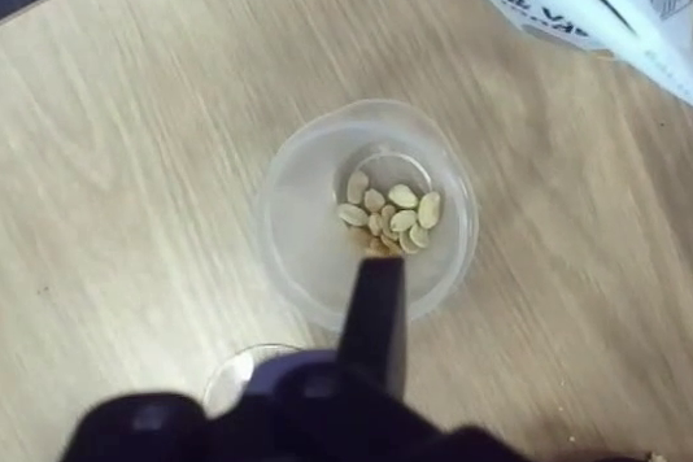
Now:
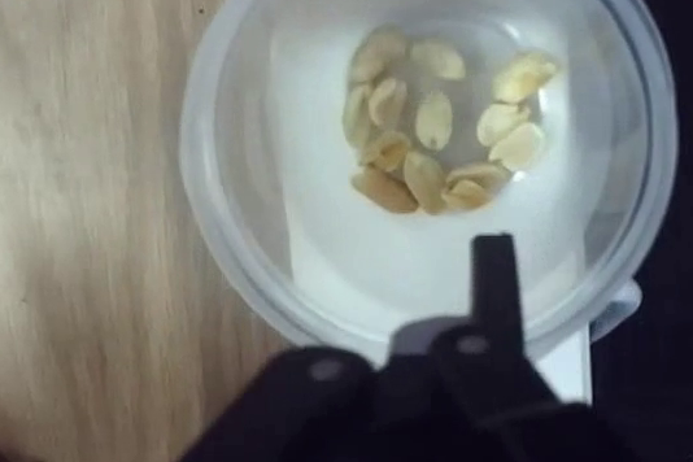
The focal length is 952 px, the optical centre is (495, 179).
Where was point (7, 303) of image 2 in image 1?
[596, 354]
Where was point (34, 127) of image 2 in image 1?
[580, 236]
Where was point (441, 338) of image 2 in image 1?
on the gripper
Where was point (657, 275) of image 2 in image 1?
out of view
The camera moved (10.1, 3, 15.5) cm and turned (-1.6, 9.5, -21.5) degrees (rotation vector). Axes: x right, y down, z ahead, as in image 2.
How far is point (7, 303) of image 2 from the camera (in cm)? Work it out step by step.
In image 1: (596, 354)
Lens distortion: small
Corrected for the turn = (596, 354) rotated by (1.6, -9.5, 21.5) degrees = (375, 323)
Parallax in x = 375 - 7 = 368 px
Pixels from centre = 375 - 495 = -120 px
Depth = (focal length * move right - pixels from centre * move ahead) / parallax = (952 * 10.1 - (-120) * 15.5) / 368 = (9615.2 - (-1860)) / 368 = 11475.2 / 368 = 31.2 cm
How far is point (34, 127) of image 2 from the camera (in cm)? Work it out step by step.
In image 1: (580, 236)
Lens distortion: small
Corrected for the turn = (580, 236) rotated by (1.6, -9.5, 21.5) degrees = (404, 208)
Parallax in x = 404 - 34 = 370 px
Pixels from centre = 404 - 495 = -91 px
Depth = (focal length * move right - pixels from centre * move ahead) / parallax = (952 * 10.1 - (-91) * 15.5) / 370 = (9615.2 - (-1410.5)) / 370 = 11025.7 / 370 = 29.8 cm
